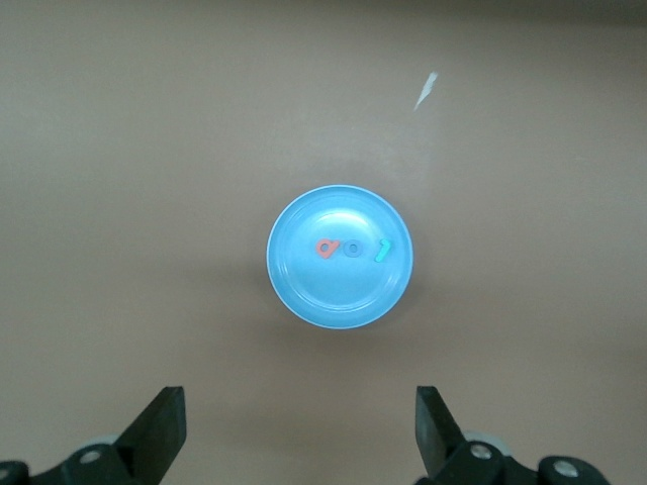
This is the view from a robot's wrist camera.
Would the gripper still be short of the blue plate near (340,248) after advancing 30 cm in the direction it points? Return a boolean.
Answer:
True
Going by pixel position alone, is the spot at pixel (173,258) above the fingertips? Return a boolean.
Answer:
True
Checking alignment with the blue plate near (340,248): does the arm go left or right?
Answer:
Right
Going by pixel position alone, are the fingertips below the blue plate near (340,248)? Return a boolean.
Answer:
True
